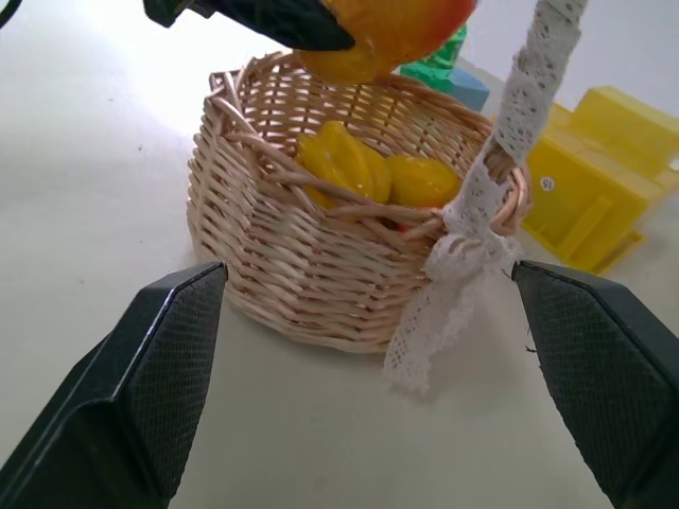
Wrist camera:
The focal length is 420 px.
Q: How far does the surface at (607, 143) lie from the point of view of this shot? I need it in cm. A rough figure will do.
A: 40 cm
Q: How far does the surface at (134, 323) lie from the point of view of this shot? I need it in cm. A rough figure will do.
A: 7 cm
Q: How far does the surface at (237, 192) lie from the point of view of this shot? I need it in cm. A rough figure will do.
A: 20 cm
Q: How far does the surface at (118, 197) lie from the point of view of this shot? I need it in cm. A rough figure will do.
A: 29 cm
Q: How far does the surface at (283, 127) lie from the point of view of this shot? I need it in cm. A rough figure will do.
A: 31 cm
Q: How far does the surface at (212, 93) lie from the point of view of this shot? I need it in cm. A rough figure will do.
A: 21 cm
